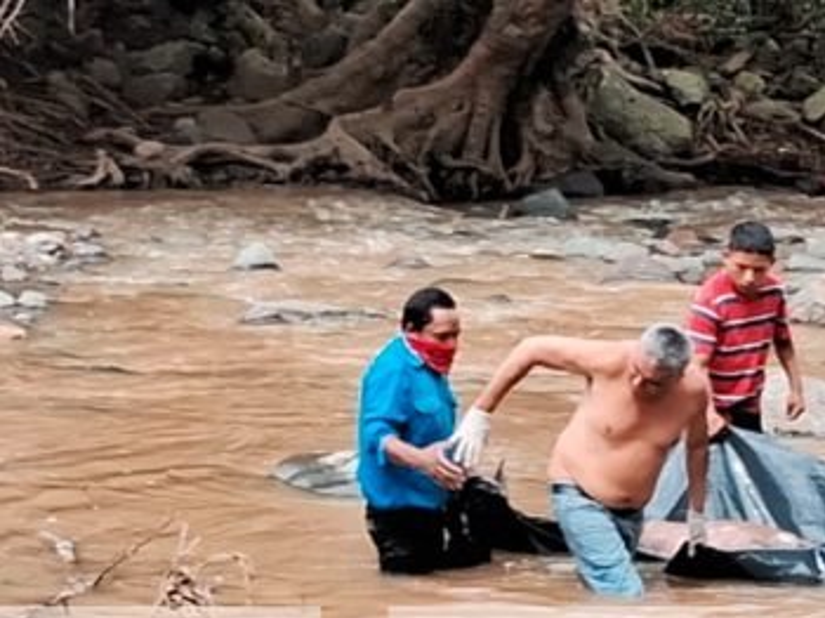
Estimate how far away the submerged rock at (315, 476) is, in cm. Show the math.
Edges: (272, 475), (354, 468)
Real size ≈ 32.1 cm
Size in the image = √((354 - 272)² + (475 - 468)²) = 82 px
Focal length ≈ 4550 px
Depth = focal length · real size / size in the image = 4550 · 32.1 / 82 = 1781.2 cm
